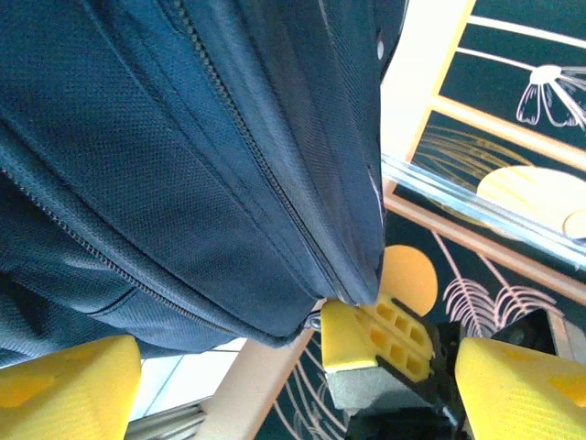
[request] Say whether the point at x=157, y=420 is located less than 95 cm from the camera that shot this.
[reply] Yes.
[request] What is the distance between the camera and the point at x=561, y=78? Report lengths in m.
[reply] 0.531
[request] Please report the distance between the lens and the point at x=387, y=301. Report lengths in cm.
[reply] 21.7
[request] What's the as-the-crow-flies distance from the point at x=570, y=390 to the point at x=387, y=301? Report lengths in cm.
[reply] 14.6
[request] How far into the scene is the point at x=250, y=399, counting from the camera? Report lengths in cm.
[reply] 78.4
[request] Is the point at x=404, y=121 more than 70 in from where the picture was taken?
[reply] No.
